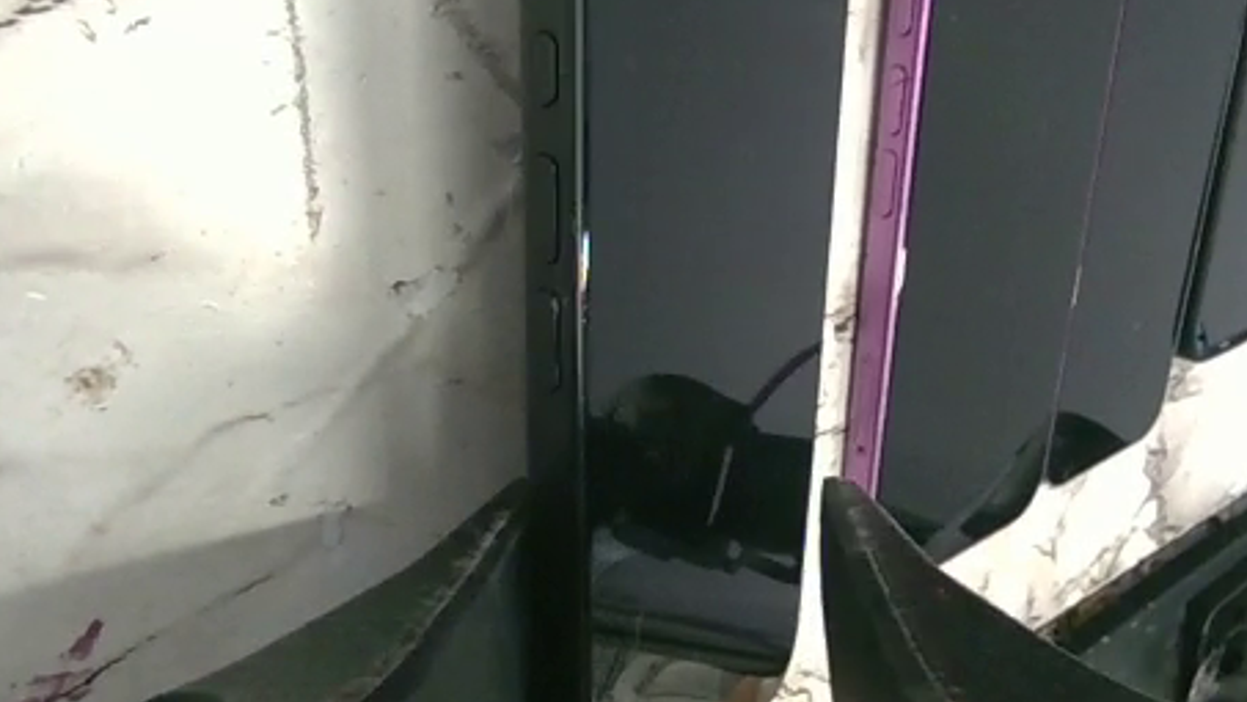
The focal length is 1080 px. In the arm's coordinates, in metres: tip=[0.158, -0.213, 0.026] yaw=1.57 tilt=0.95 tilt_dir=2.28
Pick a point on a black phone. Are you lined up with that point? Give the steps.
Black phone: pixel (1179, 42)
Going straight down, the gripper lands at: (684, 502)
Gap right in the picture ≈ 0.166 m
Gap up in the picture ≈ 0.058 m
Picture right, in the arm's axes = (cos(yaw), sin(yaw)) = (cos(1.57), sin(1.57)) = (0.001, 1.000)
Picture up, in the arm's axes = (-sin(yaw), cos(yaw)) = (-1.000, 0.001)
Move = gap right * picture right + gap up * picture up = 0.166 * (0.001, 1.000) + 0.058 * (-1.000, 0.001) = (-0.058, 0.166) m
Goal = tip + move = (0.158, -0.213) + (-0.058, 0.166) = (0.100, -0.047) m
Distance to move = sqrt((-0.058)^2 + 0.166^2) = 0.176 m
Lined up (within 0.02 m)? 0.176 >= 0.02, so no
